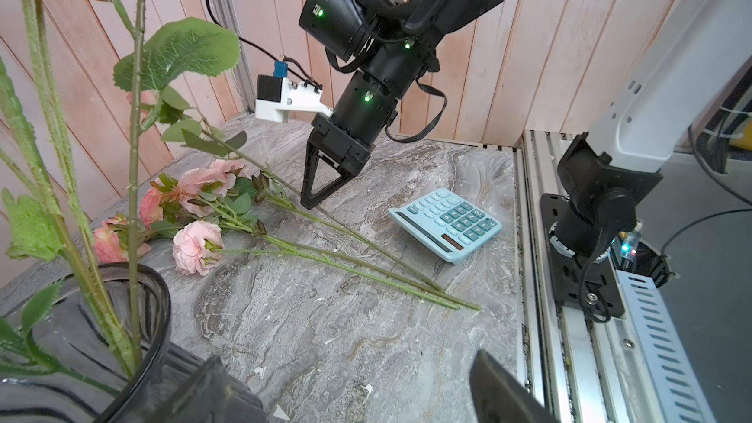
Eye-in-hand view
Give the horizontal offset in the image from the fingertips to the pale green stem seen at (131, 279). [cm]
left 12.3 centimeters
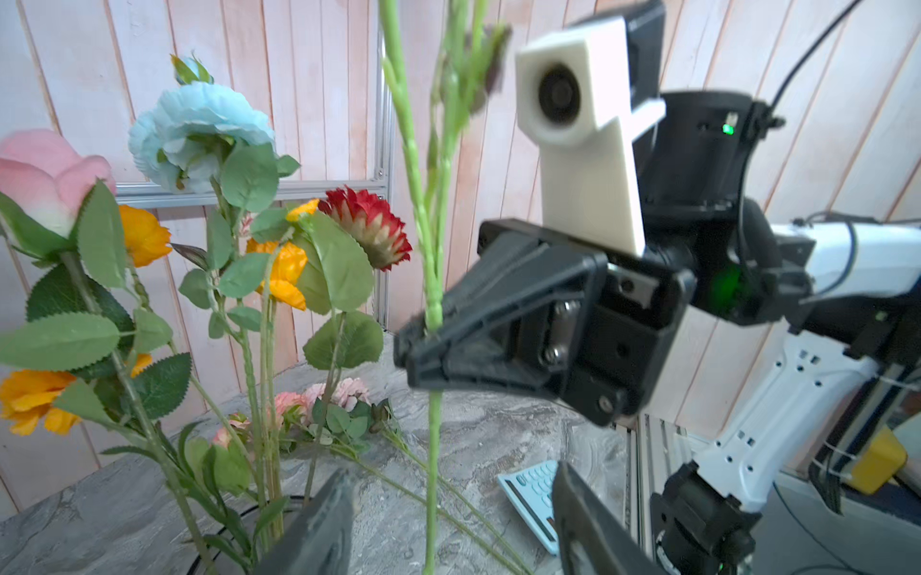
Give the horizontal offset in the image from the fingertips to the pale green stem seen at (72, 262). [cm]
left 20.1 centimeters
